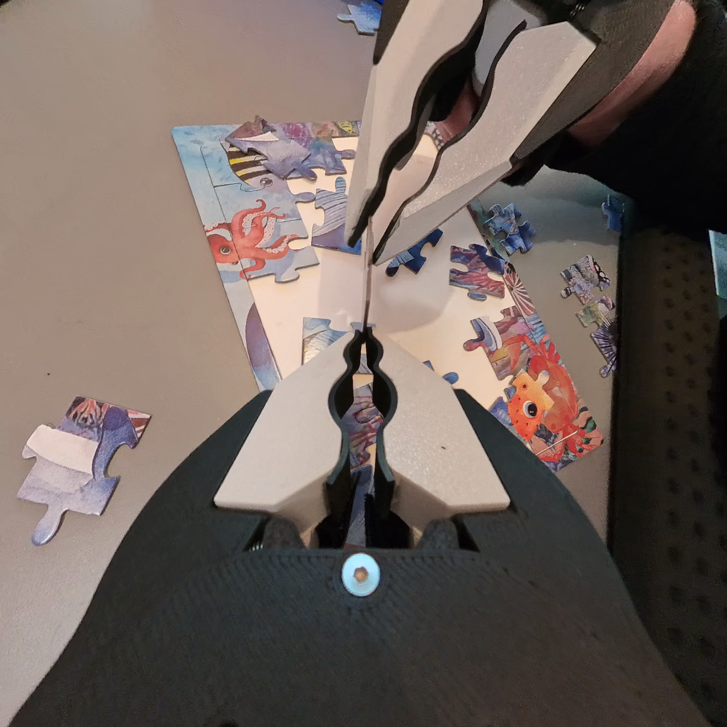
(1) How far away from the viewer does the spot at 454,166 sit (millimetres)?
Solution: ~118 millimetres.
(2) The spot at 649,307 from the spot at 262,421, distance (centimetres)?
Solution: ~32.0 centimetres.
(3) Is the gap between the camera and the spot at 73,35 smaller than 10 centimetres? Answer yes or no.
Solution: No.
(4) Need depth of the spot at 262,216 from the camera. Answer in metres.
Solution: ~0.200 metres.
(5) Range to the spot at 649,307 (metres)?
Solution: ~0.253 metres.
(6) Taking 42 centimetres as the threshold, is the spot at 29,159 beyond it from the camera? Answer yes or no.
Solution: No.
